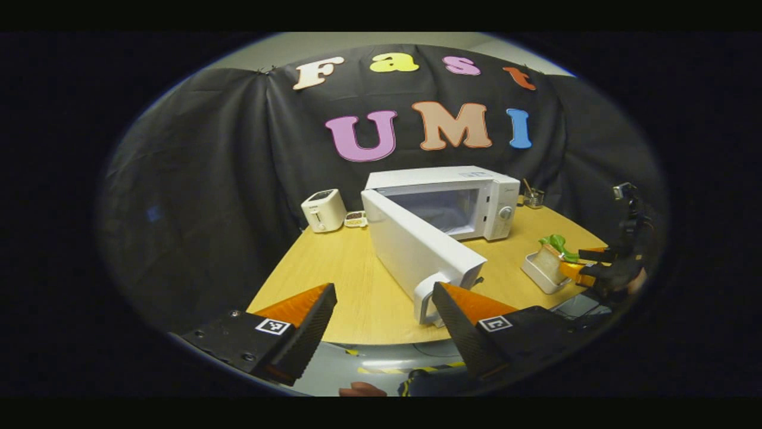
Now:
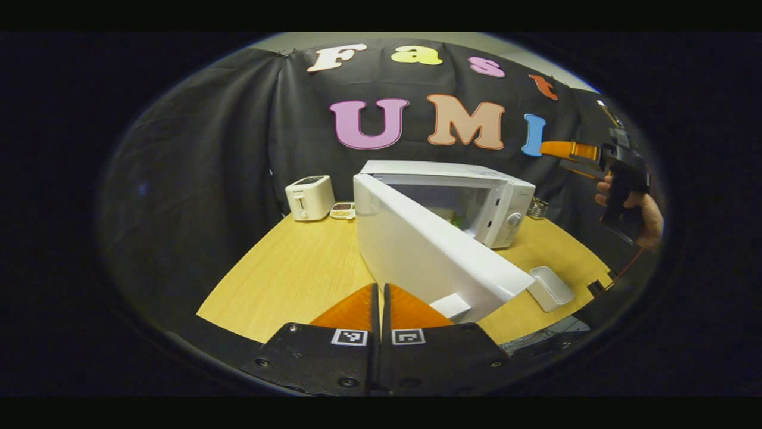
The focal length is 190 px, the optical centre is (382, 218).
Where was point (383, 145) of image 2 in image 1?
[382, 156]
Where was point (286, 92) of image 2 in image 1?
[279, 112]
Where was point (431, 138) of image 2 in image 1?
[423, 145]
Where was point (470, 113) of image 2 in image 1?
[455, 116]
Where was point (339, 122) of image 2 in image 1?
[337, 138]
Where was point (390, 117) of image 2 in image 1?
[382, 129]
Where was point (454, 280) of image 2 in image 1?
[440, 269]
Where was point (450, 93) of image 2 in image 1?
[432, 99]
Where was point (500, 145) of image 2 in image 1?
[488, 143]
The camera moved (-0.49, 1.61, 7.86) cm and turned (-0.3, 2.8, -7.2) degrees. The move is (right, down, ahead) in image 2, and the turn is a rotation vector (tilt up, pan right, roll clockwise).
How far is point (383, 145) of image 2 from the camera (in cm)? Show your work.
In image 1: (382, 156)
Lens distortion: too large to triangulate
Estimated depth: about 68.4 cm
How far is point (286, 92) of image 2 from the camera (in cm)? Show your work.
In image 1: (279, 112)
Lens distortion: too large to triangulate
Estimated depth: about 53.7 cm
